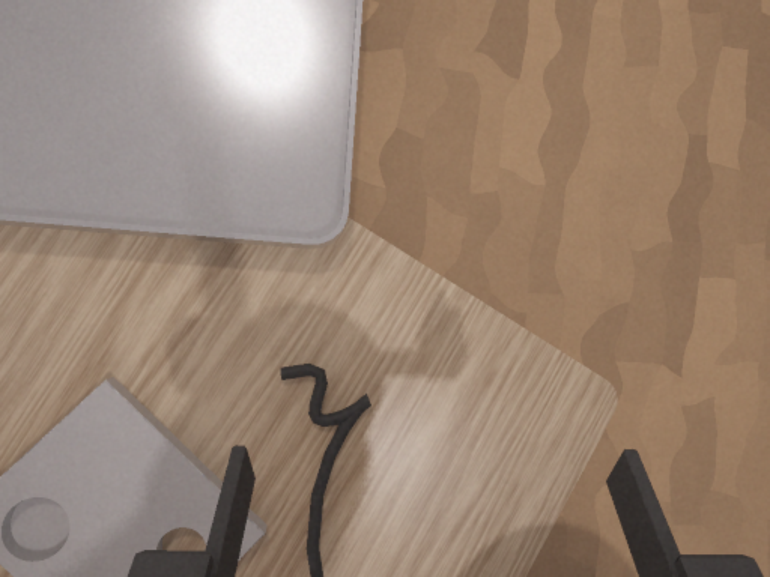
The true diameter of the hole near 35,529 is 2.4 cm.
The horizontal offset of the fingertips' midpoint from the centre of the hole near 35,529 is 13.8 cm.
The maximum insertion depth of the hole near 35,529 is 0.6 cm.
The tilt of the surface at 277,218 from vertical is 90°.
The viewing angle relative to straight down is 8°.
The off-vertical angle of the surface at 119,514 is 90°.
